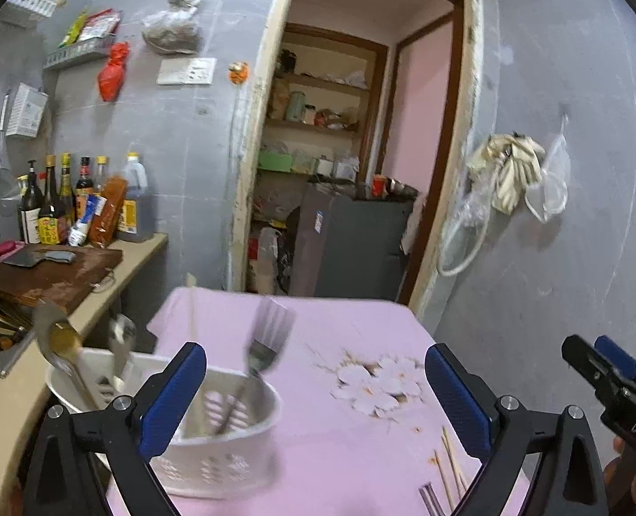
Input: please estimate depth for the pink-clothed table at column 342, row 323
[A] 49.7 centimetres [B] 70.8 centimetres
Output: [A] 49.7 centimetres
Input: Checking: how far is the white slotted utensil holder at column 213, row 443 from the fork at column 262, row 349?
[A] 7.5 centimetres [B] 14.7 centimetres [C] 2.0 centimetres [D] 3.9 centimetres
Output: [A] 7.5 centimetres
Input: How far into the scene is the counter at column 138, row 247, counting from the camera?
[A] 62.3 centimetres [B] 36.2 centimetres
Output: [A] 62.3 centimetres
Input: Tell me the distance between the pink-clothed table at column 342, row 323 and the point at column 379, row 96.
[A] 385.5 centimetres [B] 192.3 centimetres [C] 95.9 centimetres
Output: [B] 192.3 centimetres
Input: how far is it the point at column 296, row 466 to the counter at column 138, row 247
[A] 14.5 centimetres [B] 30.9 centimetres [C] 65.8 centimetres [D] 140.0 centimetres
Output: [C] 65.8 centimetres
